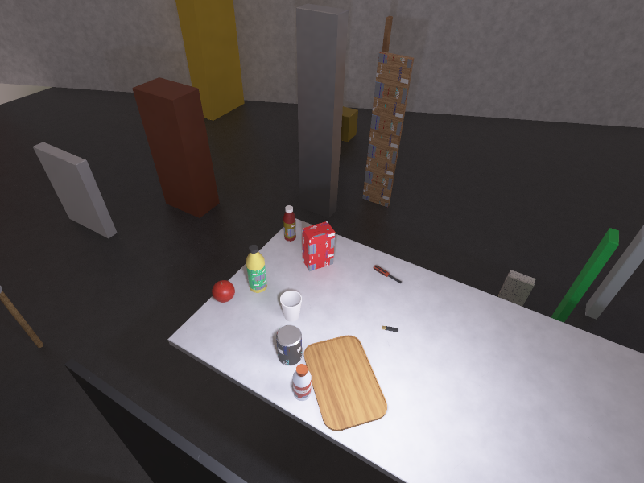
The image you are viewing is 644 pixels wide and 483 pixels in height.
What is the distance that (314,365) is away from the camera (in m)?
1.198

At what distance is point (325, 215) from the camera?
2971 mm

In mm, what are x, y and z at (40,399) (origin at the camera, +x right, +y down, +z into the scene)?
(-1338, 752, 1897)

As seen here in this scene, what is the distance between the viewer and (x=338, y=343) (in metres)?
1.257

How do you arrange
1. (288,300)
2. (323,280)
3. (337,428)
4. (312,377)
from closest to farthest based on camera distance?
(337,428) < (312,377) < (288,300) < (323,280)

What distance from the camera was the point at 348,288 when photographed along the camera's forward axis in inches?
56.39

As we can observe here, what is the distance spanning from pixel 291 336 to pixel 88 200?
206.9cm

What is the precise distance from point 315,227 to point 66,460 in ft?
4.846

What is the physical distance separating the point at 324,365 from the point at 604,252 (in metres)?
1.412

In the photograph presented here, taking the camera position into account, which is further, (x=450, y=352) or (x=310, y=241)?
(x=310, y=241)

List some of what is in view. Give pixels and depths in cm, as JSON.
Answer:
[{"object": "bottle", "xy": [302, 382], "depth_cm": 105.6}, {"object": "cup", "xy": [291, 301], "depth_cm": 132.7}, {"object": "can", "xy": [289, 344], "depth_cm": 112.6}]

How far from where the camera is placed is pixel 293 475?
66.16 inches

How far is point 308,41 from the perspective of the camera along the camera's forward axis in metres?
2.239

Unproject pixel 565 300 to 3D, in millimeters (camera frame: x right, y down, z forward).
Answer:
(1262, 307, 2068)

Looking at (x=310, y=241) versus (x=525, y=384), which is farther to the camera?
(x=310, y=241)

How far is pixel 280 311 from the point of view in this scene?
134.7cm

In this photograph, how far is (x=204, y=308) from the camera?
4.429ft

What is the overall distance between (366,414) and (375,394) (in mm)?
65
